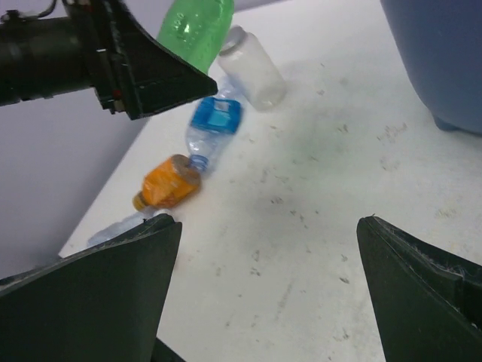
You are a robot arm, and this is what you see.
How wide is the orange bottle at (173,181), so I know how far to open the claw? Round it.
Probably around 7 cm.
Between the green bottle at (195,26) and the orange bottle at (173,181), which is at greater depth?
It's the orange bottle.
